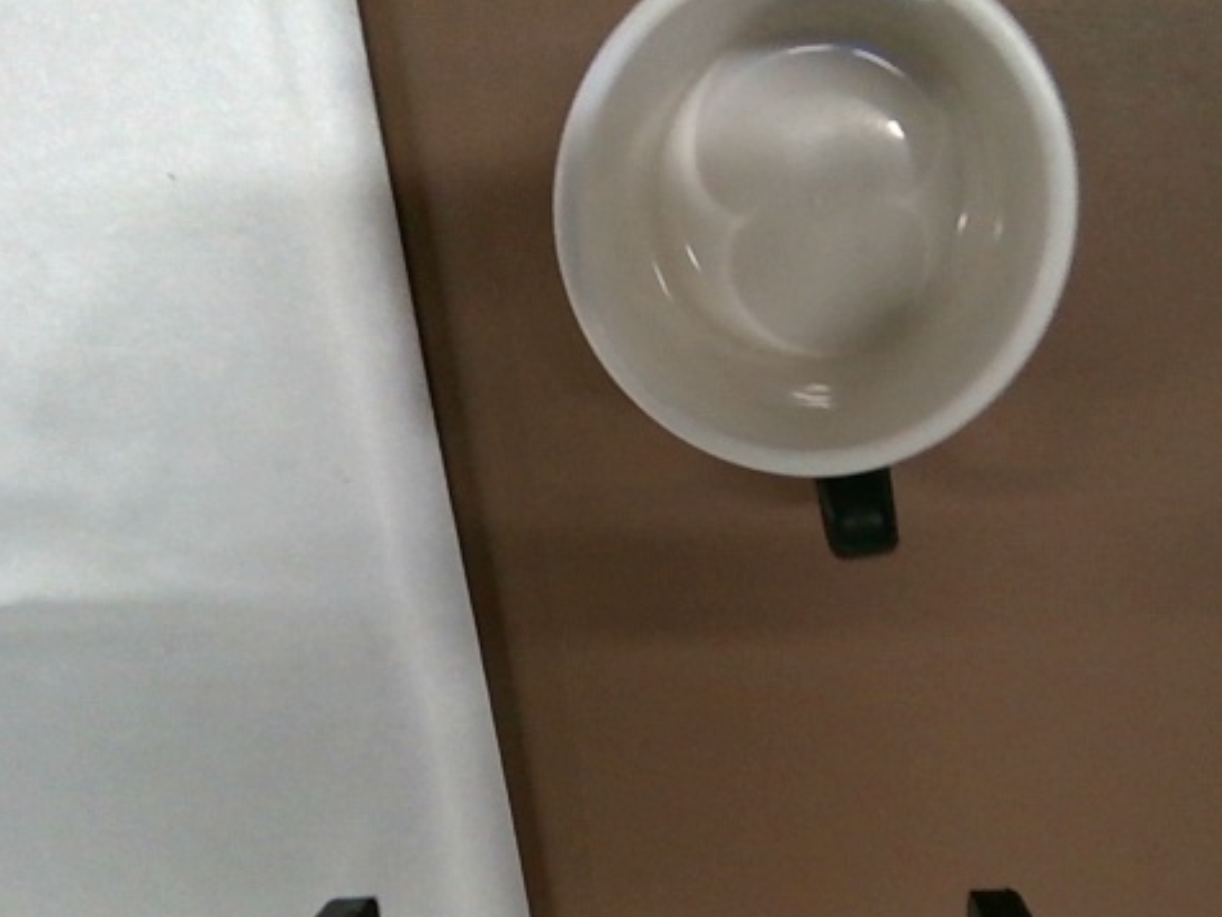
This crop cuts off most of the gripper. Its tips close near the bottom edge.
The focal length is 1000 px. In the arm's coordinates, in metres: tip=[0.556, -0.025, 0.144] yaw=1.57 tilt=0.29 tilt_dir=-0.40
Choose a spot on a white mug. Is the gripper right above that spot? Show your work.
White mug: at (815, 196)
Spot straight below the gripper: (759, 558)
Error right in the image ≈ 0.015 m
Error up in the image ≈ 0.104 m
Image right, in the arm's axes = (cos(yaw), sin(yaw)) = (cos(1.57), sin(1.57)) = (0.001, 1.000)
Image up, in the arm's axes = (-sin(yaw), cos(yaw)) = (-1.000, 0.001)
Move = error right × image right + error up × image up = 0.015 × (0.001, 1.000) + 0.104 × (-1.000, 0.001) = (-0.104, 0.015) m
Target = tip + move = (0.556, -0.025) + (-0.104, 0.015) = (0.452, -0.010) m
Distance to move = √((-0.104)² + 0.015²) = 0.105 m
Lined up (within 0.02 m)? 0.105 ≥ 0.02, so no
